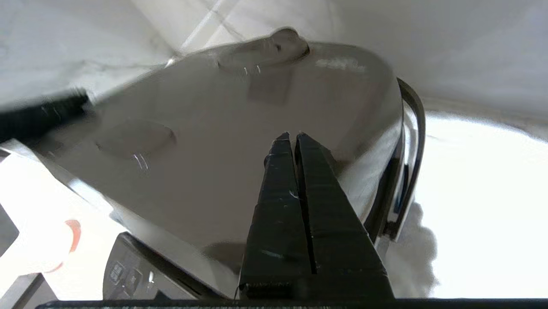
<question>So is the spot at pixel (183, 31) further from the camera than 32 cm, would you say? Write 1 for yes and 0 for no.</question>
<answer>1</answer>
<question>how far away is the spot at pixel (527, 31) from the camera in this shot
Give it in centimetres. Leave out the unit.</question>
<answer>30.7</answer>
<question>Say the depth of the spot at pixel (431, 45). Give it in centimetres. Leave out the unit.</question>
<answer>37.2</answer>
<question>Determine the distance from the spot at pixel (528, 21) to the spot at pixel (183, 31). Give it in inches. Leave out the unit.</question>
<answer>25.6</answer>
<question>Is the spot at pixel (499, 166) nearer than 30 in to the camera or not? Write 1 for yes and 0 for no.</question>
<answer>1</answer>
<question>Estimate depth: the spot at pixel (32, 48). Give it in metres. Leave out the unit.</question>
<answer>0.560</answer>
